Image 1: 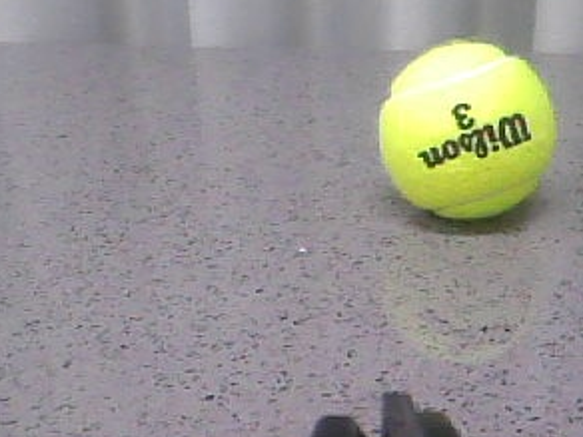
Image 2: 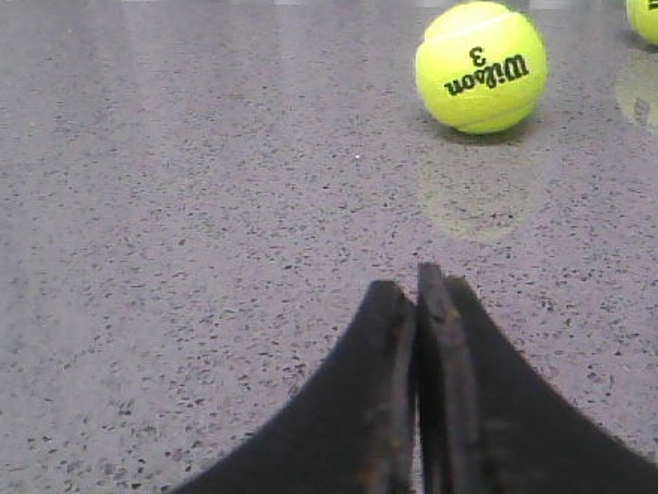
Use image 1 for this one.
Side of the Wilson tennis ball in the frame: right.
